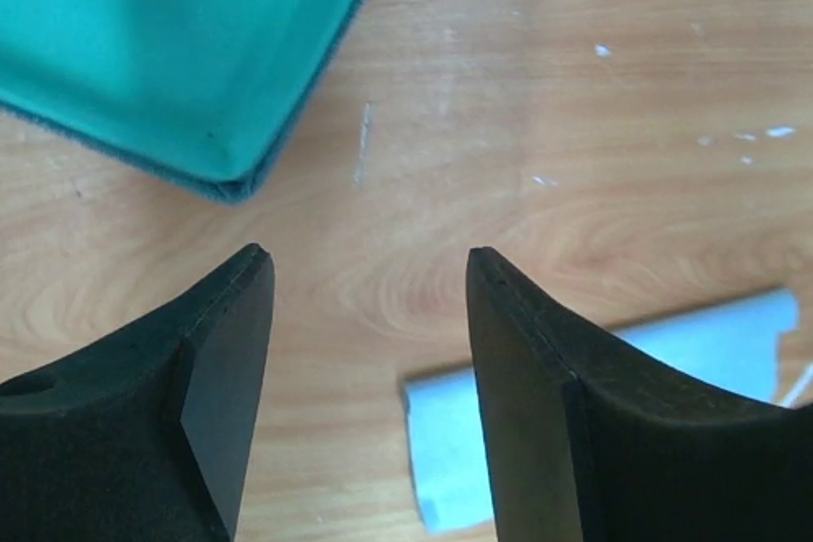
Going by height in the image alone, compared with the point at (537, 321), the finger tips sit higher.
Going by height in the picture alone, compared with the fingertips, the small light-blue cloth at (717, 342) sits lower.
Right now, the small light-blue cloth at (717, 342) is 15.4 cm from the gripper tips.
